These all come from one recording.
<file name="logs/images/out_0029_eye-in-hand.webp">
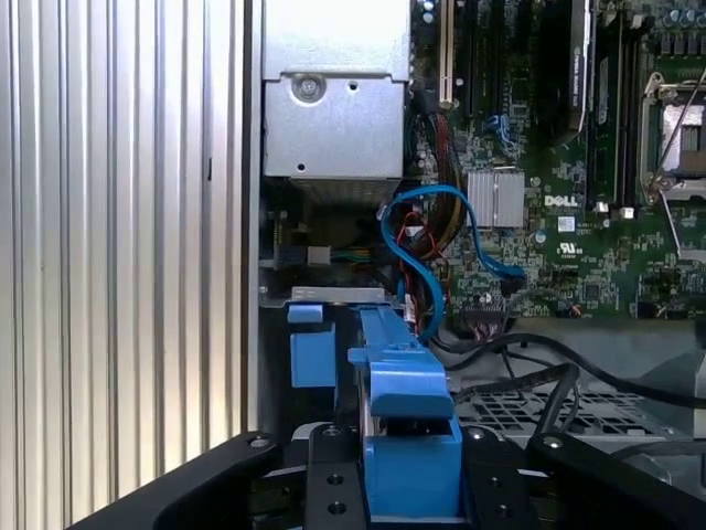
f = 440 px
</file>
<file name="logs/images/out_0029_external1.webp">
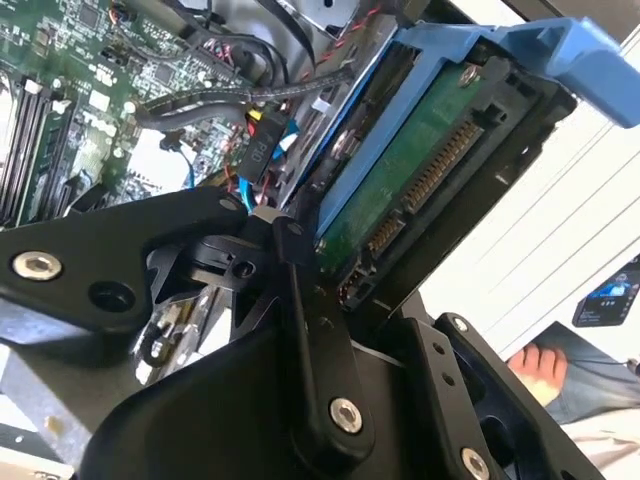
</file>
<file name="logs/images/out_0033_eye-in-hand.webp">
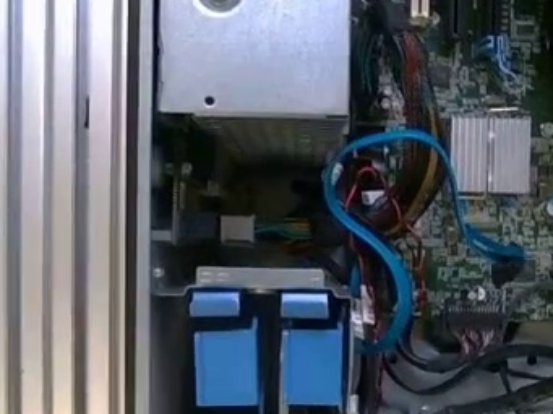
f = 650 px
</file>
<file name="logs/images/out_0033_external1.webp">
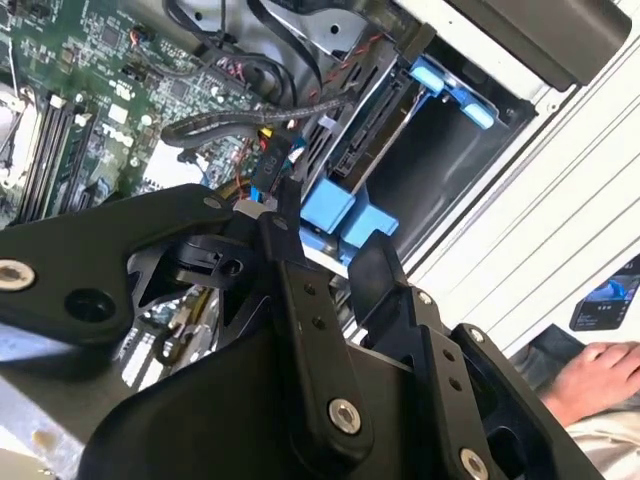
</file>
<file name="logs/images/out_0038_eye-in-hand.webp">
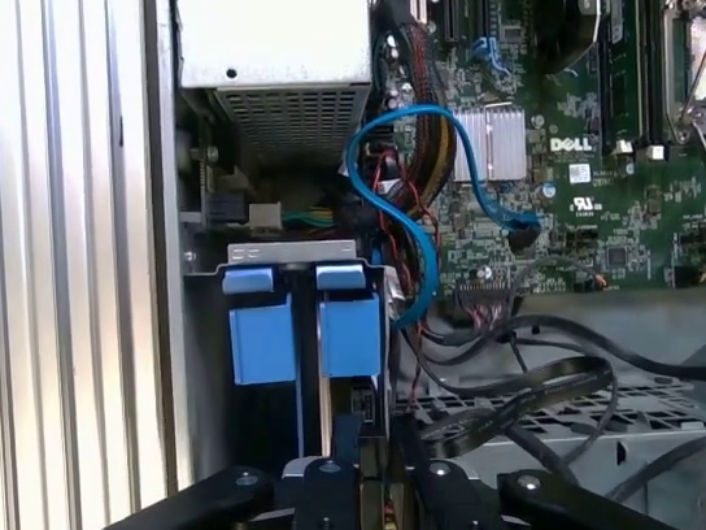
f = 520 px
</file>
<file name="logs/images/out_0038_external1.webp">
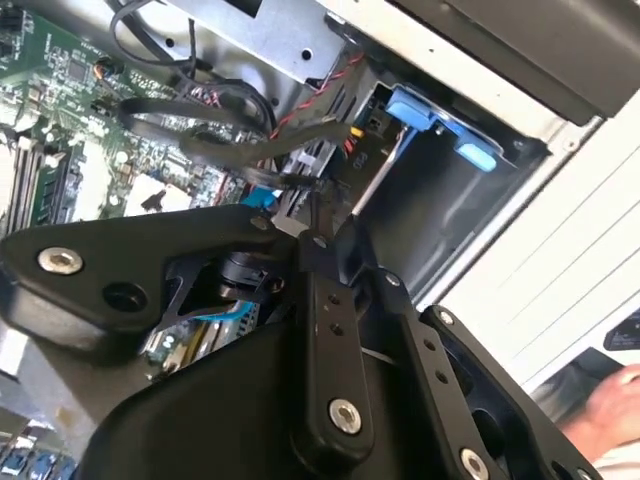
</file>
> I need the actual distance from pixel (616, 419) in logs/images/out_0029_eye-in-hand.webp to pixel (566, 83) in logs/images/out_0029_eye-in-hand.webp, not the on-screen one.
around 22.6 centimeters
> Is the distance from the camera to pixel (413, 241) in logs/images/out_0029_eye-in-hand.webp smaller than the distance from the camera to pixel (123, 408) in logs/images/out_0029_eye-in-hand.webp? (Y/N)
Y
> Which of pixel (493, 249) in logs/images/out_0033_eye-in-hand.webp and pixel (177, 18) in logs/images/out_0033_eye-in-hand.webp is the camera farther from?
pixel (493, 249) in logs/images/out_0033_eye-in-hand.webp
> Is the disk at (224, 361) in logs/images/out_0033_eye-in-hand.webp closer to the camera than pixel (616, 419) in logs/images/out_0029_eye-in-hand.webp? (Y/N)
Y
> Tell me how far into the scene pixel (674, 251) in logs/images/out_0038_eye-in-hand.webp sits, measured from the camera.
around 33.5 centimeters
